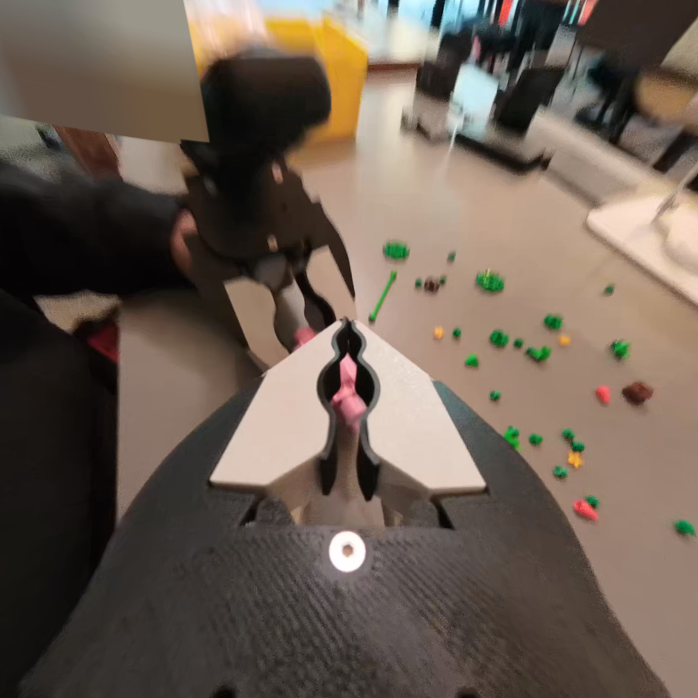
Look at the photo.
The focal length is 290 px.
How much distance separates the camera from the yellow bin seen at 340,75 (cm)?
40.5 cm
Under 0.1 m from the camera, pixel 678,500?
nope
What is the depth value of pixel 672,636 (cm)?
16.0 cm
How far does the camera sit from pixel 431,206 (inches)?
15.1 in
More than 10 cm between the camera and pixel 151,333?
yep
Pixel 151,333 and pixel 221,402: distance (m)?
0.097 m
